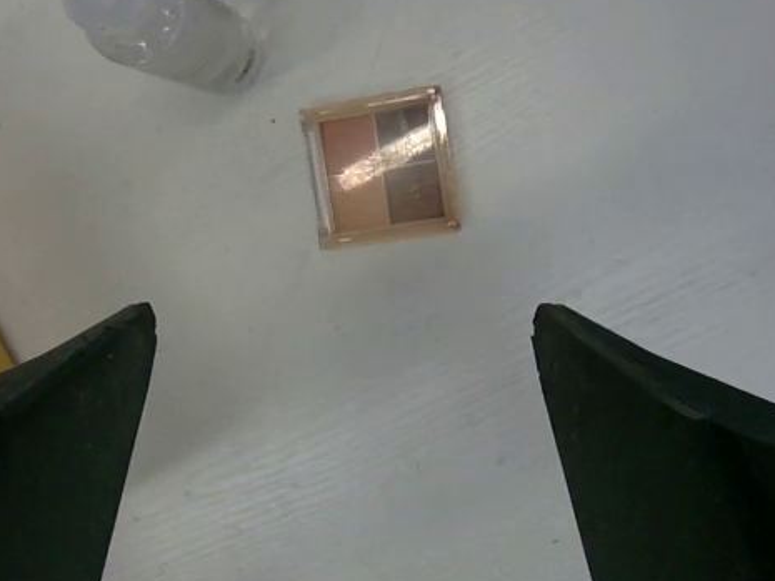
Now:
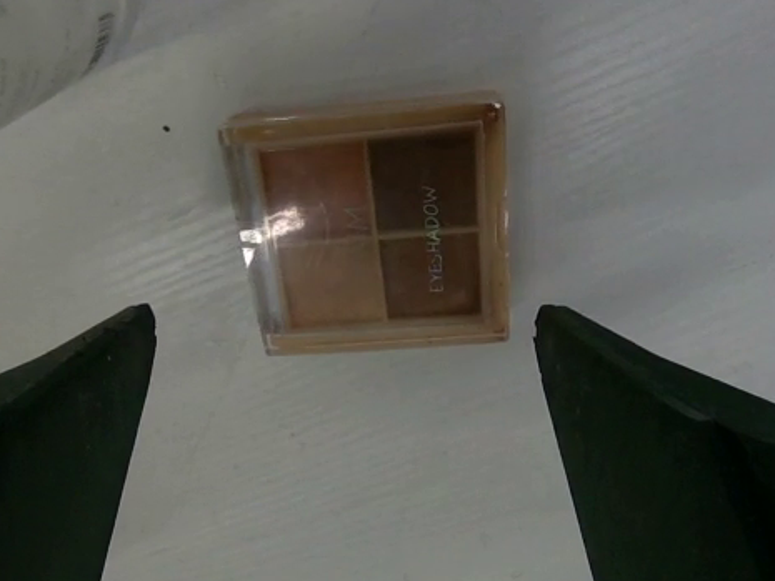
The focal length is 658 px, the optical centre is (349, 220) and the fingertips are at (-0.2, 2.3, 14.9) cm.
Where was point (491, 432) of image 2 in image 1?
[460, 308]
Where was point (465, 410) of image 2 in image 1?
[443, 292]
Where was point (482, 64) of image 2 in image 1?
[431, 76]
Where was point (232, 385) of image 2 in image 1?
[299, 278]
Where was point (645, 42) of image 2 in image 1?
[512, 60]
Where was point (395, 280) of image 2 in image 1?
[394, 197]
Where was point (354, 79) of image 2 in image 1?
[368, 86]
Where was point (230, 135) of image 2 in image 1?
[305, 113]
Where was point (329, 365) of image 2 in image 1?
[357, 257]
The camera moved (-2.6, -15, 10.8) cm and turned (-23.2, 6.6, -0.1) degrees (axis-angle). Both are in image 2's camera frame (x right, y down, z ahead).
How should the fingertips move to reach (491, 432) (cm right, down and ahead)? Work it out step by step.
In image 1: (460, 308)
Lens distortion: small
With the camera's turn undone = (460, 308) rotated by (23.2, -6.6, 0.1) degrees = (384, 37)
Parallax in y = 37 - 432 = -395 px
Pixels from centre = 37 - 220 = -183 px
Depth = (focal length · move down - pixels from centre · move ahead) / parallax = (658 · (-15) - (-183) · 10.8) / (-395) = (-9870 - (-1976.4)) / (-395) = -7893.6 / (-395) = 20.0 cm
Right of the camera = (x - centre x) · depth / focal length = (491 - 349) · 20.0 / 658 = 4.3 cm
Down from the camera = (y - centre y) · depth / focal length = (432 - 220) · 20.0 / 658 = 6.4 cm
Offset = (right, down, depth) - fingertips = (4.3, 6.4, 20.0) - (-0.2, 2.3, 14.9) = (4.5, 4.1, 5.1) cm
Would closing now pinch that exact spot? no
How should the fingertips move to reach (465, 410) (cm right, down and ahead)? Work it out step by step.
In image 1: (443, 292)
Lens distortion: small
With the camera's turn undone = (443, 292) rotated by (23.2, -6.6, 0.1) degrees = (368, 20)
Parallax in y = 20 - 410 = -390 px
Pixels from centre = 20 - 220 = -200 px
Depth = (focal length · move down - pixels from centre · move ahead) / parallax = (658 · (-15) - (-200) · 10.8) / (-390) = (-9870 - (-2160)) / (-390) = -7710 / (-390) = 19.8 cm
Right of the camera = (x - centre x) · depth / focal length = (465 - 349) · 19.8 / 658 = 3.5 cm
Down from the camera = (y - centre y) · depth / focal length = (410 - 220) · 19.8 / 658 = 5.7 cm
Offset = (right, down, depth) - fingertips = (3.5, 5.7, 19.8) - (-0.2, 2.3, 14.9) = (3.7, 3.4, 4.9) cm
Would closing now pinch that exact spot? no
